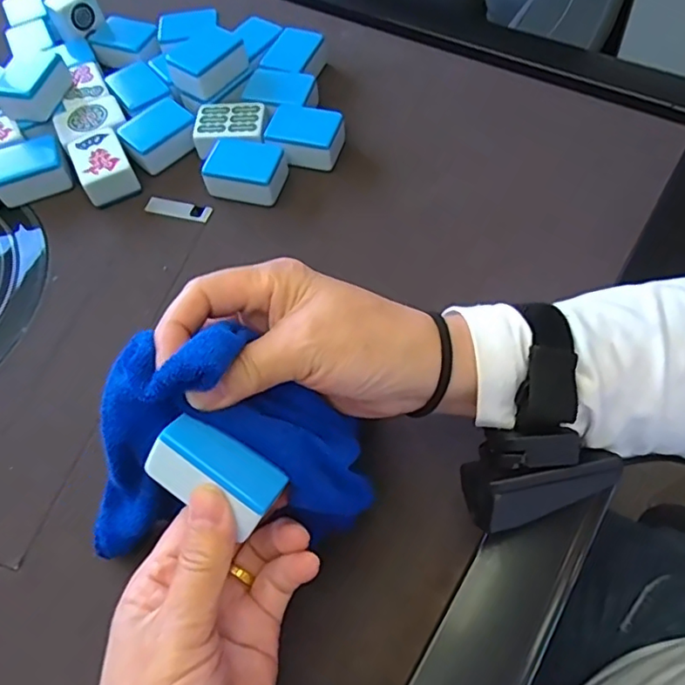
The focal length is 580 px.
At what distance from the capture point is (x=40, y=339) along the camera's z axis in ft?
1.256

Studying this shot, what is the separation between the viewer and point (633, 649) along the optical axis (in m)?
0.431

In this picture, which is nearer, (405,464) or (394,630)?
(394,630)

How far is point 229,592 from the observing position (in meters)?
0.254

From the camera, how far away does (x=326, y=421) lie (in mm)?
269

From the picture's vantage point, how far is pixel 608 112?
0.457 m

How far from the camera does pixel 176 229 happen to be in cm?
42.3

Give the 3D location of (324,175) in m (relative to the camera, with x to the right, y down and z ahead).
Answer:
(-0.013, -0.126, 0.437)

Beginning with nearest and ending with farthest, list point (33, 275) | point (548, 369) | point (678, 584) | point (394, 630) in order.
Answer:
point (548, 369)
point (394, 630)
point (33, 275)
point (678, 584)

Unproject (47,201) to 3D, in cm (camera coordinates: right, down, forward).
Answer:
(-22.5, -10.7, 44.3)

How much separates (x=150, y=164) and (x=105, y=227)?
0.060m

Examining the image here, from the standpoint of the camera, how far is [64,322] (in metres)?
0.388

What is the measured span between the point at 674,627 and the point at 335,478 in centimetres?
34.4

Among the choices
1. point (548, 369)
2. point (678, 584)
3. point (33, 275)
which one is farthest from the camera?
point (678, 584)

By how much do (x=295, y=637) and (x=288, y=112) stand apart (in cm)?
35.4

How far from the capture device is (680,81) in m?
0.451

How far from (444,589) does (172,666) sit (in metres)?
0.145

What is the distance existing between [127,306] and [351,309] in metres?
0.206

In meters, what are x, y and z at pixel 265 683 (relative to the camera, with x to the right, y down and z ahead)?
(-0.031, 0.137, 0.233)

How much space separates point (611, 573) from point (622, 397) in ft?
0.903

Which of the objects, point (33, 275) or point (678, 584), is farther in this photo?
point (678, 584)

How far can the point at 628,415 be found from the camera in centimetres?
27.0
